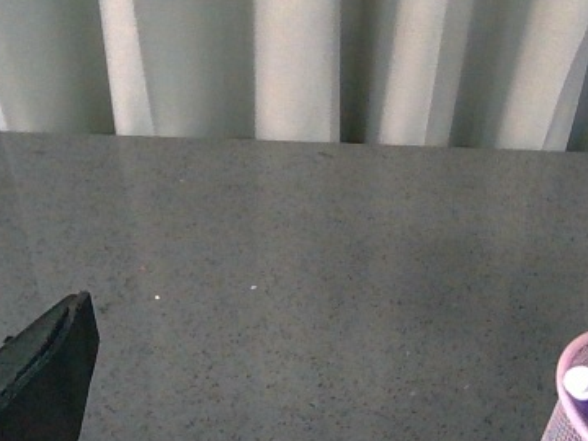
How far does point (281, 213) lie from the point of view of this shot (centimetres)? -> 57.0
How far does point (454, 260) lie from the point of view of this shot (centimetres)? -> 52.2
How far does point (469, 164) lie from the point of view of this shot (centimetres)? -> 64.9
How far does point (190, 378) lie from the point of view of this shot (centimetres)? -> 41.8
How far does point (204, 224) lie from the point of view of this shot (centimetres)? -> 55.3
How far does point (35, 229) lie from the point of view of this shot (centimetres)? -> 54.1
